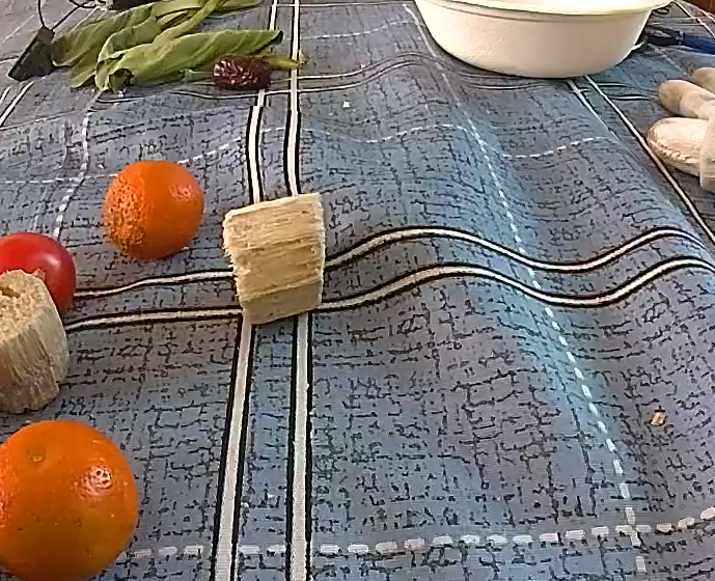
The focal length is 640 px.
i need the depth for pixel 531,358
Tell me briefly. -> Somewhere near 15.1 cm.
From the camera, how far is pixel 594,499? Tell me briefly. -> 12.3 cm.
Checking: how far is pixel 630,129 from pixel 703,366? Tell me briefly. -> About 15.7 cm.
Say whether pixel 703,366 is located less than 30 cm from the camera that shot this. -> Yes
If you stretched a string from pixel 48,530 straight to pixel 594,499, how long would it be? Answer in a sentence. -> I'd say 11.0 cm.
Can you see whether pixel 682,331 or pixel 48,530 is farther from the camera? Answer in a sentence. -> My answer is pixel 682,331.
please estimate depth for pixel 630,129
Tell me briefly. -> Approximately 26.4 cm.
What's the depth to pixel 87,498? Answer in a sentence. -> It's 10.4 cm away.
